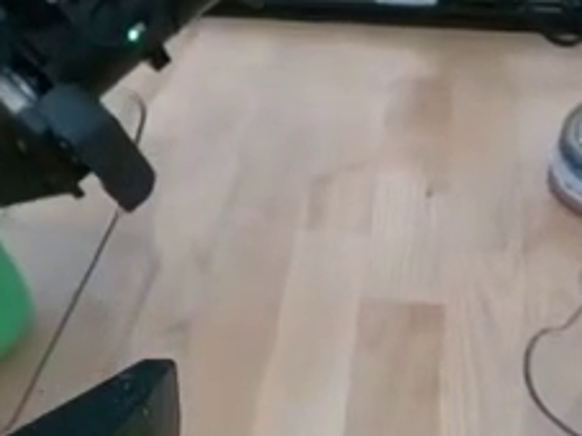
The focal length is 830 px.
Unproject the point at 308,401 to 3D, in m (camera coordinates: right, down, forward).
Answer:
(0.010, 0.096, 0.432)

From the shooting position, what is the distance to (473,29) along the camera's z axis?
65.9 centimetres

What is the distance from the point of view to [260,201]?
53.8 cm

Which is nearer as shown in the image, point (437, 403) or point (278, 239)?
point (437, 403)

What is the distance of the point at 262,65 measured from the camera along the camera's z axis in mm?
641

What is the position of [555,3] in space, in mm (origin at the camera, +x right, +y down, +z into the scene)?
(209, -169, 651)

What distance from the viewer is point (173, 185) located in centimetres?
55.3

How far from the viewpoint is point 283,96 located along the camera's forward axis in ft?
2.012

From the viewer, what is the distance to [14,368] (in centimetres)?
45.7

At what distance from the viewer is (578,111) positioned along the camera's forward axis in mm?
520

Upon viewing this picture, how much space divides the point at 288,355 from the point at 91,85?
17.6 centimetres

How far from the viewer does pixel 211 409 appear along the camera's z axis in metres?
0.432

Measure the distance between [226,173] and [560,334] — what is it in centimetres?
23.8

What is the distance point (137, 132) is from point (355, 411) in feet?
0.892

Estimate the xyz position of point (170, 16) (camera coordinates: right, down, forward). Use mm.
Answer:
(-55, -92, 387)

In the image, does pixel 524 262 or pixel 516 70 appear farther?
pixel 516 70

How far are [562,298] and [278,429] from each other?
0.588ft

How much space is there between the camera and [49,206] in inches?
21.51

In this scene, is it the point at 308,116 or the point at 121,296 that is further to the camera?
the point at 308,116

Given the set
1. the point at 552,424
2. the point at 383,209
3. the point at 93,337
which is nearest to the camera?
the point at 552,424

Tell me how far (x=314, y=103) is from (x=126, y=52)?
0.786 feet

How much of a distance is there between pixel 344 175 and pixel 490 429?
202 mm

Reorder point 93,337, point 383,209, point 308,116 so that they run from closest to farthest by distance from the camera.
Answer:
point 93,337 < point 383,209 < point 308,116
